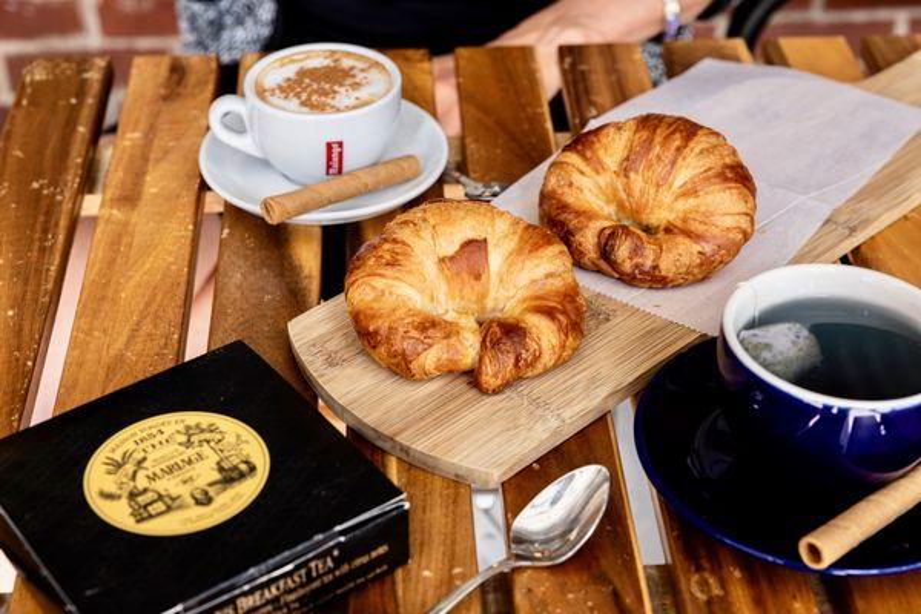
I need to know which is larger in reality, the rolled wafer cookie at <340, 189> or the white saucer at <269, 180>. I'd go with the white saucer.
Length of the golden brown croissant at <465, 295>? I'd say 123mm.
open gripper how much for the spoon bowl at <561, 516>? About 31mm.
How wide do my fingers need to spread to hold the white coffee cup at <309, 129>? Best guess: 109mm.
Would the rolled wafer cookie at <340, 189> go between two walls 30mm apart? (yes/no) Yes
